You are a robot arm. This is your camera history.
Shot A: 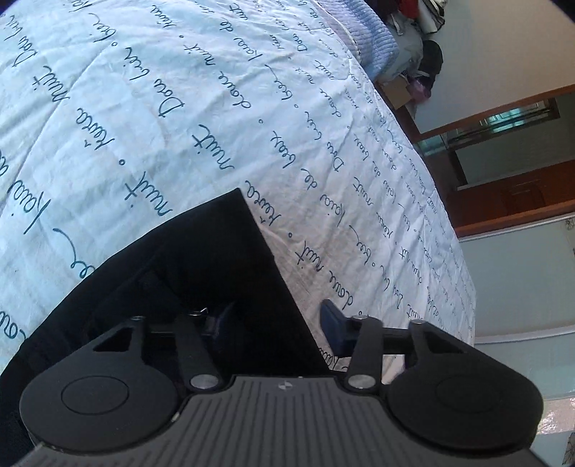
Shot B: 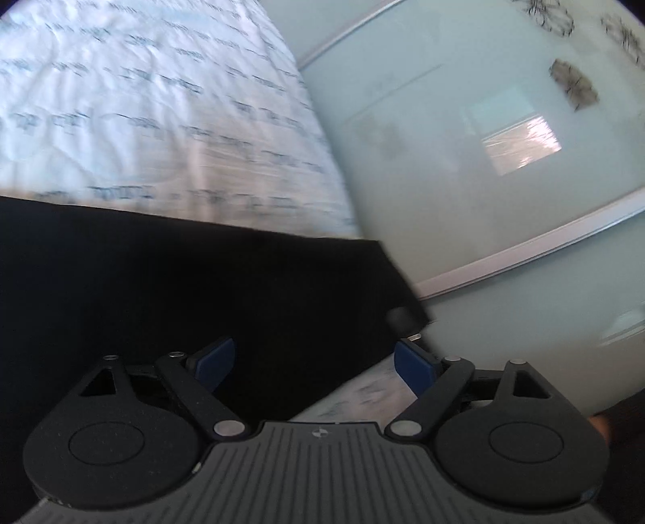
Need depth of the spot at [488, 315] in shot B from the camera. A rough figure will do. 55 centimetres
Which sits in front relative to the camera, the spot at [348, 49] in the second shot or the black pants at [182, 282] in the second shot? The black pants at [182, 282] in the second shot
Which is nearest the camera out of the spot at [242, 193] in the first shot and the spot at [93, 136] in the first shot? The spot at [93, 136] in the first shot
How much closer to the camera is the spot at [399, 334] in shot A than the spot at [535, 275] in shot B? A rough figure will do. 39 centimetres
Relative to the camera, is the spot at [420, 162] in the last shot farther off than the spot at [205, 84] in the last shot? Yes
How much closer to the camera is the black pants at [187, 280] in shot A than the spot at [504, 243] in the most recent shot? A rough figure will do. 34 centimetres
